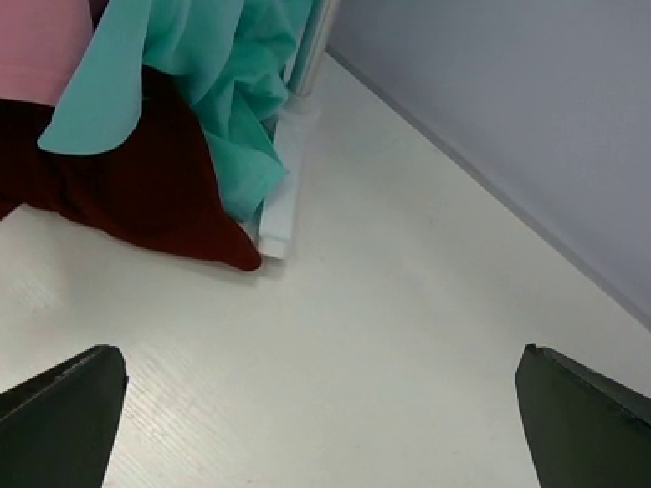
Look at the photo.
point (124, 19) depth (from camera) (cm) = 36
estimated depth of point (579, 346) (cm) = 64
nearer of point (487, 353) and point (544, 452) = point (544, 452)
camera depth of point (205, 316) (cm) = 53
Distance (point (487, 353), point (205, 316)) (cm) = 26
